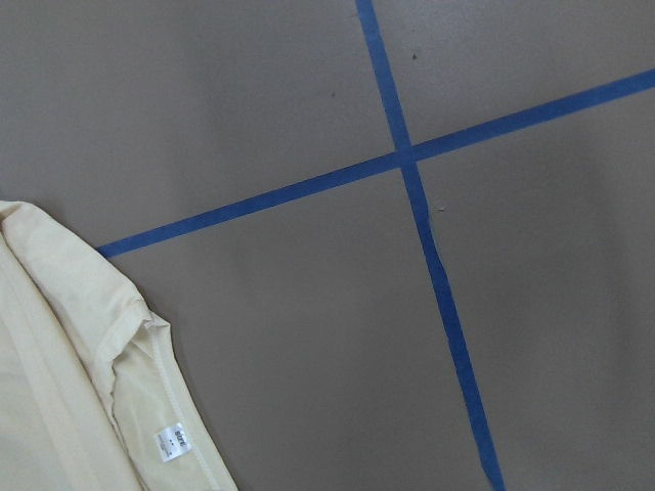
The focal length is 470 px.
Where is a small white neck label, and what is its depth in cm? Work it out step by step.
Location: (171, 440)
Opposite edges: (165, 429), (178, 456)
Size in the image = √((178 - 165)² + (456 - 429)²) = 30 px
True size ≈ 2.0 cm
Depth = focal length · true size / size in the image = 470 · 2.0 / 30 = 31.3 cm
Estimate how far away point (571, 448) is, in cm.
27.0
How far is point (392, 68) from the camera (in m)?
0.294
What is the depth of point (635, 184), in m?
0.263
